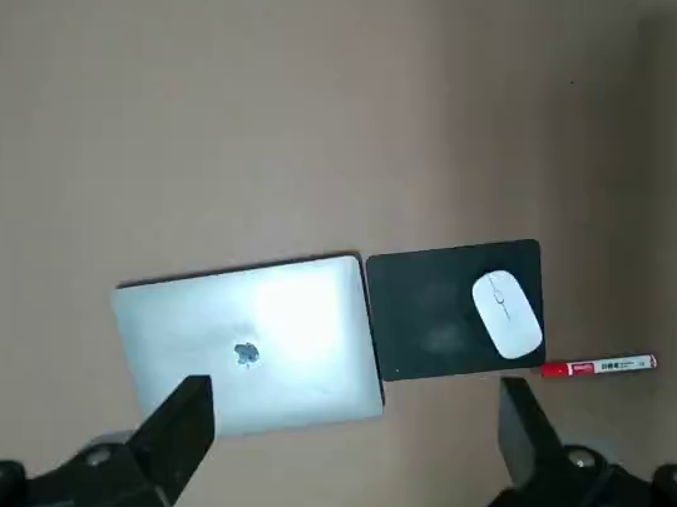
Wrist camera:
the white rounded mouse overall length = 11.2 centimetres
object width the white rounded mouse = 5.9 centimetres
the red marker depth estimate = 59.5 centimetres
the flat silver-grey laptop z-depth = 59.0 centimetres
